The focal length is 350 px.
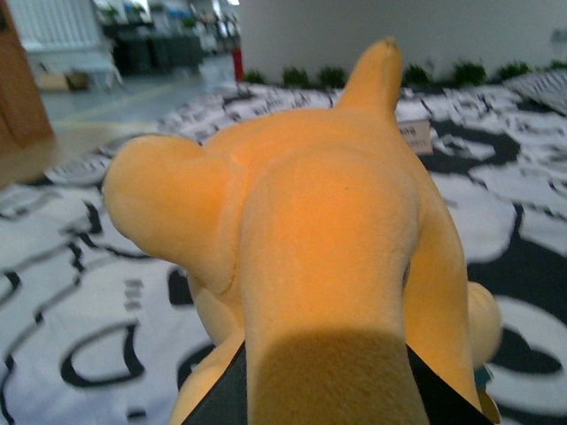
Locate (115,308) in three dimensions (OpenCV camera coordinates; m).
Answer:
(-0.168, 0.092, 0.351)

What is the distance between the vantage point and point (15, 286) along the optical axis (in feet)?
1.245

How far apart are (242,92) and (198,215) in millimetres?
1378

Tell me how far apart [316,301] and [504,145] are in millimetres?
818

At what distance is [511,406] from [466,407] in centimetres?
23.5

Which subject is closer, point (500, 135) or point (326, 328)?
point (326, 328)

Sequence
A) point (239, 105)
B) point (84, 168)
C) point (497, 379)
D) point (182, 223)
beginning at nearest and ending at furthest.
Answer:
point (182, 223) → point (497, 379) → point (84, 168) → point (239, 105)

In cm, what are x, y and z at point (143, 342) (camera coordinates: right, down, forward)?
(-12.4, 11.2, 31.1)

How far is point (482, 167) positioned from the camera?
0.622 metres

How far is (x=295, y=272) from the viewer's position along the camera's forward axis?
2.66 inches

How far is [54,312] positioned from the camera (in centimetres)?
34.8

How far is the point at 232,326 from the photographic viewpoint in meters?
0.109

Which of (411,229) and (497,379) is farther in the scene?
(497,379)

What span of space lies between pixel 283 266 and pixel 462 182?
0.578 m

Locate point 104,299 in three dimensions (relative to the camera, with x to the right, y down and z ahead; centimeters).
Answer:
(-18.5, 8.6, 36.2)

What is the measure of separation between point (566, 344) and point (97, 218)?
55.0cm

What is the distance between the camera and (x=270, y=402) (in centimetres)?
6.1

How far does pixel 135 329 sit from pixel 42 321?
0.096m

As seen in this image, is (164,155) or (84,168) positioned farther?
(84,168)

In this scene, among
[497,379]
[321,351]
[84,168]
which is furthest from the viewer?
[84,168]

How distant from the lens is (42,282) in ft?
1.263

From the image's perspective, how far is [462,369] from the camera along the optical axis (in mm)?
114

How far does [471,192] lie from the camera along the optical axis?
53.4 centimetres
